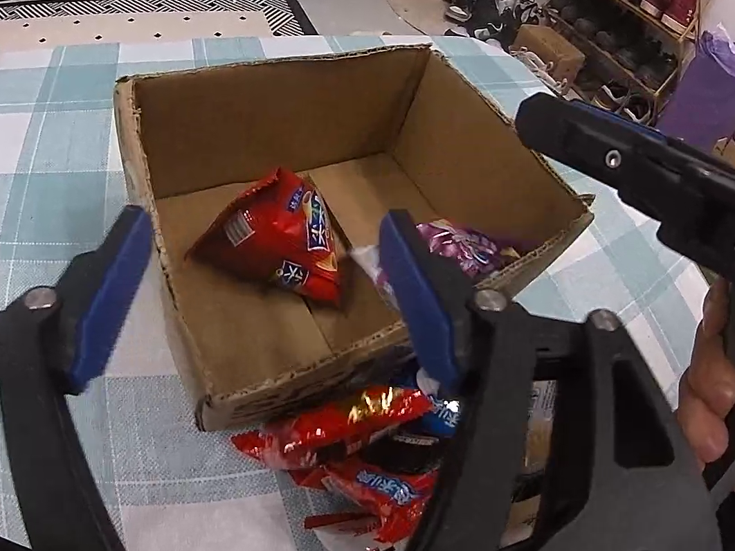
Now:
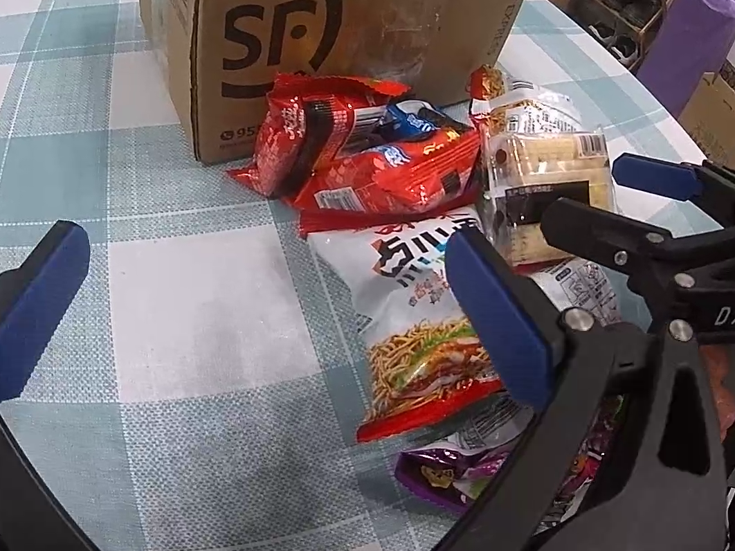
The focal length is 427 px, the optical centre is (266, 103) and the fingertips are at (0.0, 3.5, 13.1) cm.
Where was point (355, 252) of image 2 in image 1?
out of view
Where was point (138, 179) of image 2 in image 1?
[141, 441]
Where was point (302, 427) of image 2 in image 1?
out of view
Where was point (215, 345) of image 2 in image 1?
out of view
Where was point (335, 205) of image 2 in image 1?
[340, 496]
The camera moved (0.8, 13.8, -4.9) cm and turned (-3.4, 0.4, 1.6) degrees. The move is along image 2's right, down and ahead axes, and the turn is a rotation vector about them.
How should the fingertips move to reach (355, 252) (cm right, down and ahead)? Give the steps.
Same point in image 1: out of view, so can't triangulate
Depth by eye ≈ 17.1 cm
Right of the camera ≈ 3.8 cm
Down from the camera ≈ 6.3 cm
Offset = (right, down, depth) - fingertips = (3.8, 6.3, 17.1) - (0.0, 3.5, 13.1) = (3.8, 2.8, 4.0) cm
Between the fingers? no
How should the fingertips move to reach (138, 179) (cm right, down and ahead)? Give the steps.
Same point in image 1: (141, 441)
Lens distortion: too large to triangulate
Depth by eye ≈ 23.6 cm
Right of the camera ≈ -7.4 cm
Down from the camera ≈ 4.4 cm
Offset = (right, down, depth) - fingertips = (-7.4, 4.4, 23.6) - (0.0, 3.5, 13.1) = (-7.4, 0.9, 10.5) cm
Between the fingers? no
